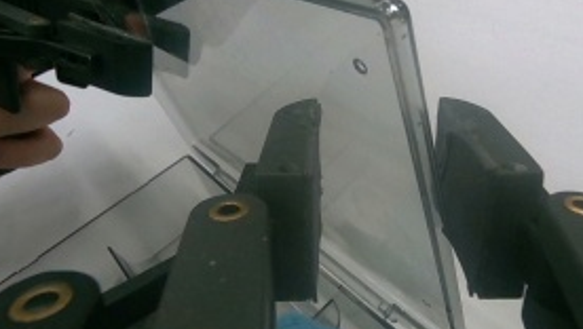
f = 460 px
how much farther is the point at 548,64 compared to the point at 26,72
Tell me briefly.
Something like 2.1 inches.
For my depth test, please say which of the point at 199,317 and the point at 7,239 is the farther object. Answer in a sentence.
The farther one is the point at 7,239.
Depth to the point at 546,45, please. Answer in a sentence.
The camera is 12.2 inches from the point at 546,45.
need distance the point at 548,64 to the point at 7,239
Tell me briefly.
15.1 inches
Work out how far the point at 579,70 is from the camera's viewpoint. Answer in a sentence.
The depth is 11.0 inches.
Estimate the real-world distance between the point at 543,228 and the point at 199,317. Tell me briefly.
Just about 2.1 inches.
